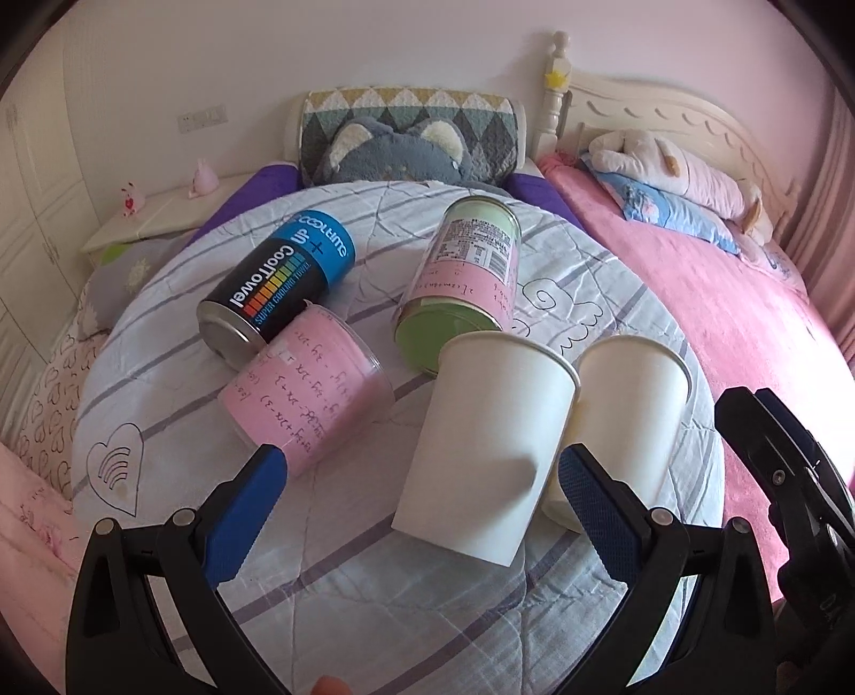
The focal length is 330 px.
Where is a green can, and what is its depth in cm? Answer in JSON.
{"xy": [464, 285], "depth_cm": 16.6}
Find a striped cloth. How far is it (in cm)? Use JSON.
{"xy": [334, 592], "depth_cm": 12.0}
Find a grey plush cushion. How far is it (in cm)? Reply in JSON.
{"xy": [144, 256], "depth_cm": 75.3}
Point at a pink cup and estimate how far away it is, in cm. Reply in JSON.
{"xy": [307, 394], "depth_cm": 13.6}
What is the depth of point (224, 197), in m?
0.922
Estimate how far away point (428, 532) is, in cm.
10.7
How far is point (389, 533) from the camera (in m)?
0.142
